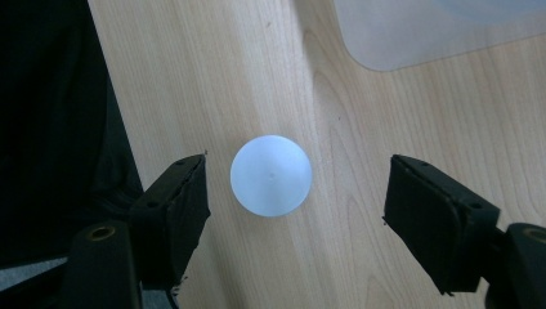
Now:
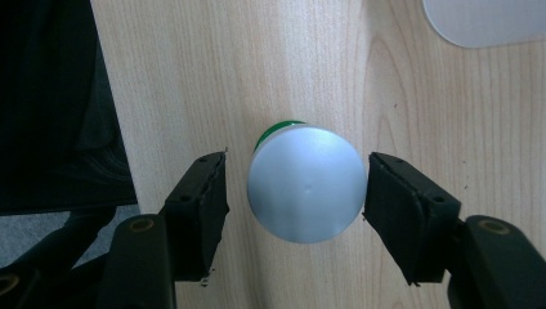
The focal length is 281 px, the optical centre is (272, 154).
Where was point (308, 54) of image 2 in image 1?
[269, 89]
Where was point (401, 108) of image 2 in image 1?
[344, 120]
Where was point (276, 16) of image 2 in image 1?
[242, 65]
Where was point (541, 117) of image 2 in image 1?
[448, 114]
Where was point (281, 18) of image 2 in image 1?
[246, 67]
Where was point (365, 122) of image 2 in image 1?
[318, 133]
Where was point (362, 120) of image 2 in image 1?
[316, 132]
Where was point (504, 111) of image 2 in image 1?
[420, 112]
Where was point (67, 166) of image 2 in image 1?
[83, 208]
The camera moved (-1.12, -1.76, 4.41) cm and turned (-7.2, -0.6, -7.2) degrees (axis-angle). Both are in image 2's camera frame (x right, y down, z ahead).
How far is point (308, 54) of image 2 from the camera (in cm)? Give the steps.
Match in image 1: (269, 89)
Lens distortion: small
With the camera's turn undone = (269, 89) rotated by (7.2, 0.6, 7.2) degrees = (283, 51)
Disparity in x = 283 - 308 = -25 px
Pixels from centre = 283 - 272 = 11 px
Depth = (focal length · move right - pixels from centre · move ahead) / disparity = (281 · (-1.12) - 11 · 4.41) / (-25) = (-314.72 - 48.51) / (-25) = -363.23 / (-25) = 14.5 cm
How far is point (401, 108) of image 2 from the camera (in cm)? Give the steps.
Match in image 1: (344, 120)
Lens distortion: small
With the camera's turn undone = (344, 120) rotated by (7.2, 0.6, 7.2) degrees = (355, 93)
Disparity in x = 355 - 401 = -46 px
Pixels from centre = 355 - 272 = 83 px
Depth = (focal length · move right - pixels from centre · move ahead) / disparity = (281 · (-1.12) - 83 · 4.41) / (-46) = (-314.72 - 366.03) / (-46) = -680.75 / (-46) = 14.8 cm
